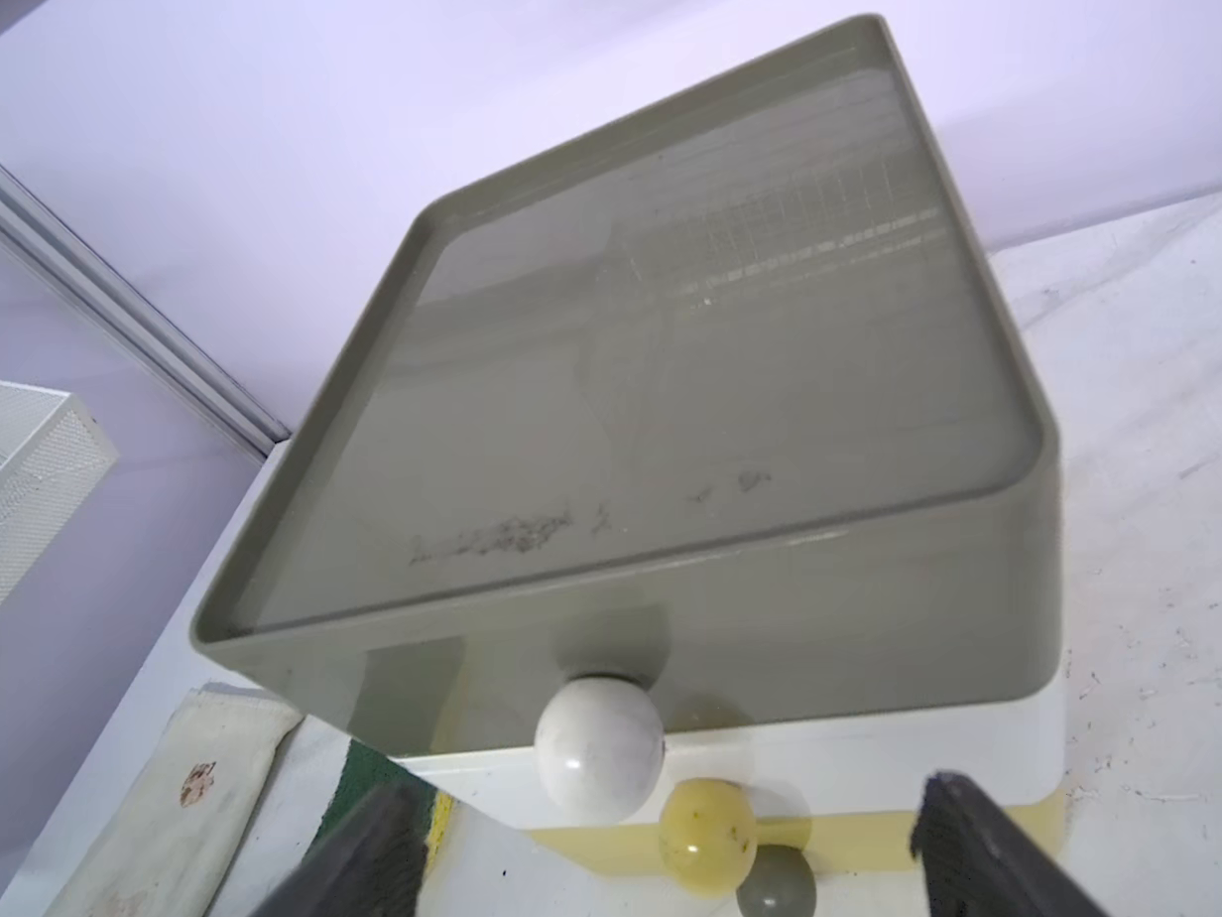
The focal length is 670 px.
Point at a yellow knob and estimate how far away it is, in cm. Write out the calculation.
Position in the image: (710, 842)
Edge pixels: (659, 838), (755, 838)
Size in pixels = 755 - 659 = 96 px
Real size ~ 2.7 cm
Depth = focal length * real size / size in pixels = 670 * 2.7 / 96 = 18.8 cm
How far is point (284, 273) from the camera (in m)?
0.585
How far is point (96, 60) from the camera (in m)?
0.470
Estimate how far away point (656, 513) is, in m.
0.139
